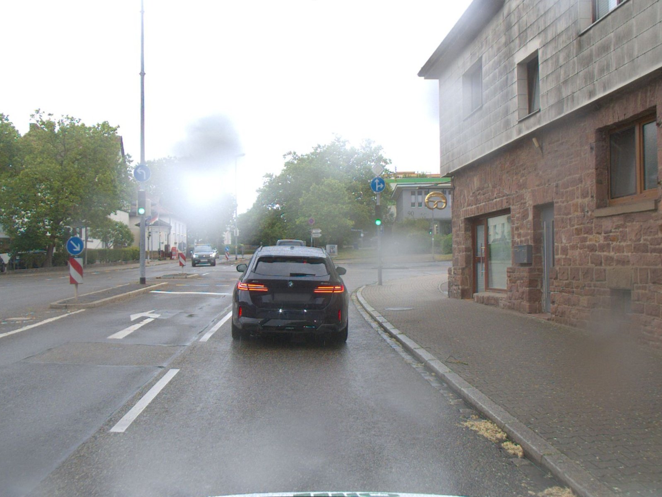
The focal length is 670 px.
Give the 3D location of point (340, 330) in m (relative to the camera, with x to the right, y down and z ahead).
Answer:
(0.14, 1.15, 9.88)

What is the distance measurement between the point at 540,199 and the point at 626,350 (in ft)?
15.4

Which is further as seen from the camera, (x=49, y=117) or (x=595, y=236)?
(x=49, y=117)

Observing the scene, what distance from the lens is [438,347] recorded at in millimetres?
9926

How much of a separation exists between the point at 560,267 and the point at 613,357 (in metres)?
3.56

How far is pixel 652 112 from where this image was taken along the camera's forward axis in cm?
957

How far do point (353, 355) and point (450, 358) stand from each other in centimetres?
155

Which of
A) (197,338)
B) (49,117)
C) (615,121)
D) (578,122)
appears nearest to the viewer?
(197,338)

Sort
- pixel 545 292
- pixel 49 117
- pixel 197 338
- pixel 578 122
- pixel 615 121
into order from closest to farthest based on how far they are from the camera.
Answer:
pixel 197 338
pixel 615 121
pixel 578 122
pixel 545 292
pixel 49 117

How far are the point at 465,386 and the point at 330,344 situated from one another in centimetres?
305

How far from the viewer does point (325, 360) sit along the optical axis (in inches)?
383

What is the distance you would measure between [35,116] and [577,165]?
44261mm

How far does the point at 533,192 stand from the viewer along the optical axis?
1329cm

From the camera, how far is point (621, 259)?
10114 millimetres

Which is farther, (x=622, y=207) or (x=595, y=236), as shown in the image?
(x=595, y=236)

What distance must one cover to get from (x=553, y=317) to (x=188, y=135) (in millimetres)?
15280

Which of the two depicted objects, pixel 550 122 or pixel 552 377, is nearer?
pixel 552 377

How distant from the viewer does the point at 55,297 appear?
18.6 metres

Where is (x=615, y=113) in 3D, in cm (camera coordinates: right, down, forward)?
(430, -195, 1022)

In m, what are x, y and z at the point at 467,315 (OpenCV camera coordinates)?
(2.78, 1.30, 13.75)

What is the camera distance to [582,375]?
297 inches

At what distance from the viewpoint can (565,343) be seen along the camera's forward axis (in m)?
9.77

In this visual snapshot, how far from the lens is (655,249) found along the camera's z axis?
9.24 meters
